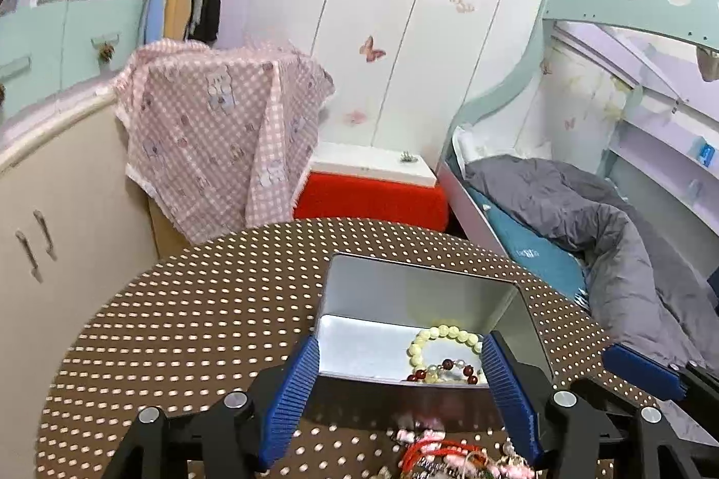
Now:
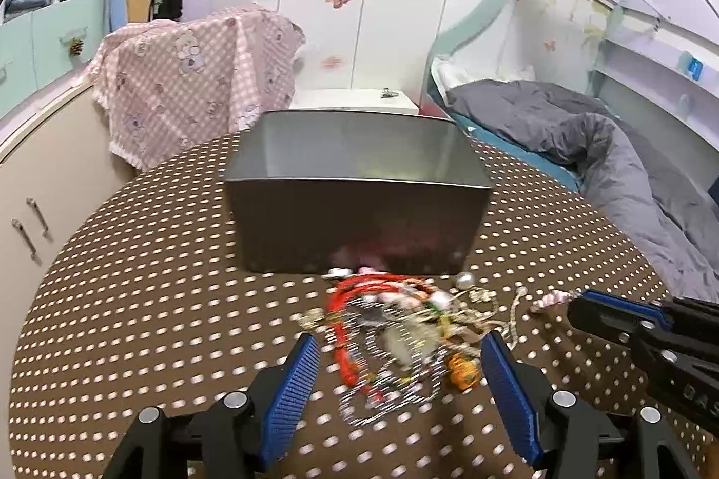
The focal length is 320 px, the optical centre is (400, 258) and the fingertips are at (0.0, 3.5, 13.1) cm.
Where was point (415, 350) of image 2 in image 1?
out of view
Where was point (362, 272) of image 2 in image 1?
[426, 434]
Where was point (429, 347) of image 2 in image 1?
out of view
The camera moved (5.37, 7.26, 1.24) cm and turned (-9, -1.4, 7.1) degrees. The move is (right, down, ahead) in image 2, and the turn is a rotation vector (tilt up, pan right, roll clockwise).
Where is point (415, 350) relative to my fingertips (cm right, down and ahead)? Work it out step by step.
In image 1: out of view, so can't triangulate
Depth ≈ 15.1 cm
Right of the camera ≈ 0.8 cm
Down from the camera ≈ 4.5 cm
From the fingertips = (right, down, depth) − fingertips = (0.8, 4.5, 15.1) − (0.0, 3.5, 13.1) = (0.8, 1.0, 2.0) cm
If I closed now, would that point be between the fingertips? no
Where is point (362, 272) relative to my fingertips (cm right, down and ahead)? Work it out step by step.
In image 1: (426, 434)
Lens distortion: too large to triangulate
Depth ≈ 18.1 cm
Right of the camera = (x − centre x) × depth / focal length = (362 − 400) × 18.1 / 320 = -2.1 cm
Down from the camera = (y − centre y) × depth / focal length = (272 − 258) × 18.1 / 320 = 0.8 cm
From the fingertips = (right, down, depth) − fingertips = (-2.1, 0.8, 18.1) − (0.0, 3.5, 13.1) = (-2.1, -2.7, 5.0) cm
If I closed now, would that point be between the fingertips? no
